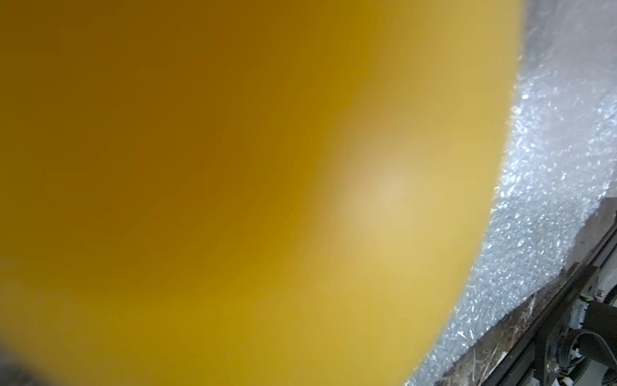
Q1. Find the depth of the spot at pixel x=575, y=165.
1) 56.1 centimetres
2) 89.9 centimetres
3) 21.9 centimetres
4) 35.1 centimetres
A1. 3) 21.9 centimetres

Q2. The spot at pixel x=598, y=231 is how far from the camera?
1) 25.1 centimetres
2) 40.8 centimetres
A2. 2) 40.8 centimetres

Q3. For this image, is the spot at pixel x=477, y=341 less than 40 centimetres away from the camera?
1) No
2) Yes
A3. 2) Yes

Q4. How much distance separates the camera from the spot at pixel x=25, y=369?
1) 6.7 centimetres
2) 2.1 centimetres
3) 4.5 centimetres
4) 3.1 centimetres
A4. 1) 6.7 centimetres

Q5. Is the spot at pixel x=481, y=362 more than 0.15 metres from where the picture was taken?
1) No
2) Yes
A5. 2) Yes

